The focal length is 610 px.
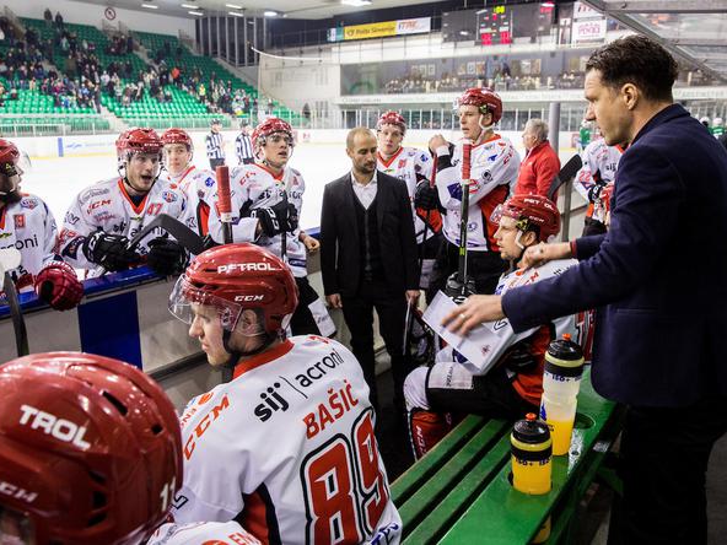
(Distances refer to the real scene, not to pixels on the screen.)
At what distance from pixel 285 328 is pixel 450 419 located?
4.55 ft

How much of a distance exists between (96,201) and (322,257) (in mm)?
1253

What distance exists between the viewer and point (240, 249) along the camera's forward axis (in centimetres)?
159

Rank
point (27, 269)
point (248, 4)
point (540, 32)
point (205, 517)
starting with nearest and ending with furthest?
point (205, 517), point (27, 269), point (540, 32), point (248, 4)

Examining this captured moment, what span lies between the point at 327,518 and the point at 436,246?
371cm

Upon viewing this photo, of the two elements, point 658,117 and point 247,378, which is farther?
point 658,117

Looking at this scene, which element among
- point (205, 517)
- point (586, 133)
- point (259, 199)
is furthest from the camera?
point (586, 133)

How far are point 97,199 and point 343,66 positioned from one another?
28.2 m

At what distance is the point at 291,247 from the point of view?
347cm

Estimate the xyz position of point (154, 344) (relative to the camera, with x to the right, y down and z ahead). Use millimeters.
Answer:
(-939, 322, 2734)

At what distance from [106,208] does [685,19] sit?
3369 mm

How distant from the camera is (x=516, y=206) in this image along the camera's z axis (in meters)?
2.71

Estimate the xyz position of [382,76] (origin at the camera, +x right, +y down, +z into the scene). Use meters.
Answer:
(0.93, -9.61, 30.17)

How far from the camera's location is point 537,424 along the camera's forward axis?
1.99 m

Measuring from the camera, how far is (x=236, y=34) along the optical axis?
30.7 metres

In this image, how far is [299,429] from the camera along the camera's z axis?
125cm

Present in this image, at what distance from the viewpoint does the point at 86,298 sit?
2416 mm

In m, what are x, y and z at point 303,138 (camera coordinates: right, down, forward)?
(-1.99, -4.48, 20.43)

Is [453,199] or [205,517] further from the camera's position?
[453,199]

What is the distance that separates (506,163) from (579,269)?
2.35m

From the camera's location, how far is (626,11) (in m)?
3.07

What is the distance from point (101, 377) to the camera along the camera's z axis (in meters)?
0.79
